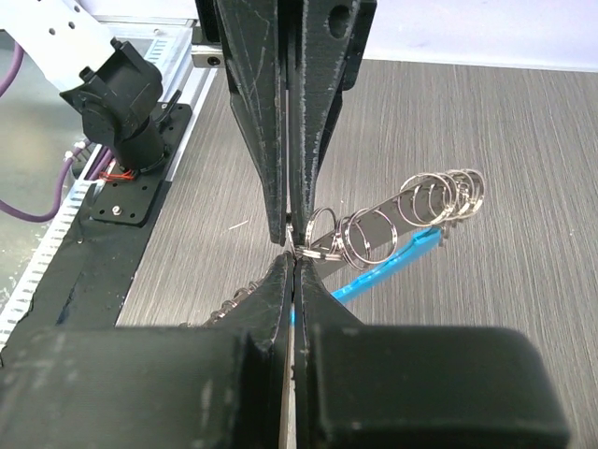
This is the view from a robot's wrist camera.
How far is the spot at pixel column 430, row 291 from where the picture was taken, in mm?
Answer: I'd estimate 376 mm.
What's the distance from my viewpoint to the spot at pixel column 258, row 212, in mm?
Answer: The depth is 434 mm.
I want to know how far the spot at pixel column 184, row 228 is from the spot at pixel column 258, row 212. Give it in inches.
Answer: I get 3.5 in.
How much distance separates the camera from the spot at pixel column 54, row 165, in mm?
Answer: Estimated at 484 mm.
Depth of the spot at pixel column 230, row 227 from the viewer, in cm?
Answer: Approximately 42.5 cm.
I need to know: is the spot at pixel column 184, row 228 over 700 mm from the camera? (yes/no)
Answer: No.
